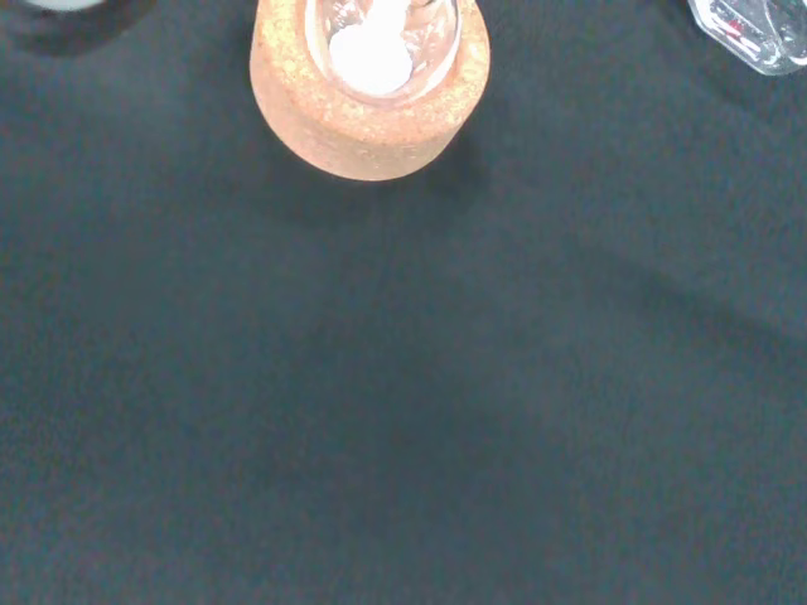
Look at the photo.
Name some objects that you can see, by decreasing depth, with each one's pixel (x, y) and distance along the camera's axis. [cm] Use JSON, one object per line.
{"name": "white round object", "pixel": [376, 62], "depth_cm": 24.8}
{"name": "glass flask", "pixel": [378, 52], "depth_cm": 24.8}
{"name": "round cork stand", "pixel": [344, 136], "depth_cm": 23.9}

